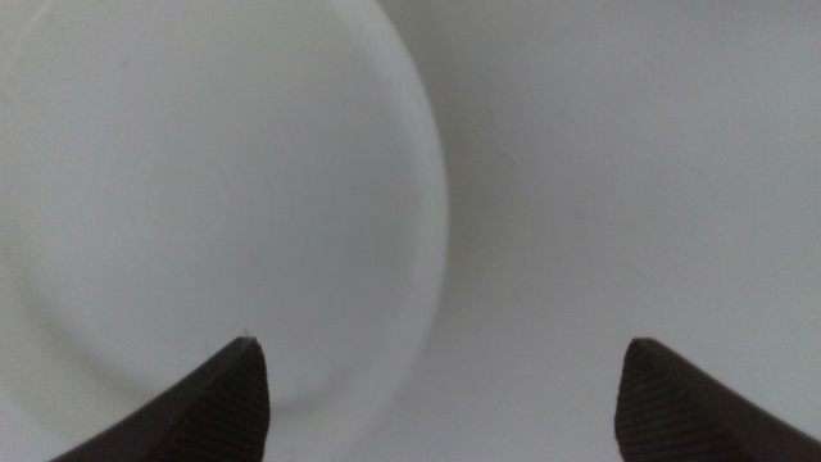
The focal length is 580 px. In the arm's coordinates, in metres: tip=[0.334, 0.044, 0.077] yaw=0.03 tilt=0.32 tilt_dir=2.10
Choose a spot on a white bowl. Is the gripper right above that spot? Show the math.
White bowl: at (218, 205)
Spot straight below the gripper: (461, 318)
Error right in the picture ≈ -0.081 m
Error up in the picture ≈ 0.035 m
Picture right, in the arm's axes = (cos(yaw), sin(yaw)) = (cos(0.03), sin(0.03)) = (1.000, 0.030)
Picture up, in the arm's axes = (-sin(yaw), cos(yaw)) = (-0.030, 1.000)
Move = error right * picture right + error up * picture up = -0.081 * (1.000, 0.030) + 0.035 * (-0.030, 1.000) = (-0.082, 0.033) m
Goal = tip + move = (0.334, 0.044) + (-0.082, 0.033) = (0.252, 0.077) m
Length of the move = sqrt((-0.082)^2 + 0.033^2) = 0.088 m
Lined up (within 0.02 m)? 0.088 >= 0.02, so no
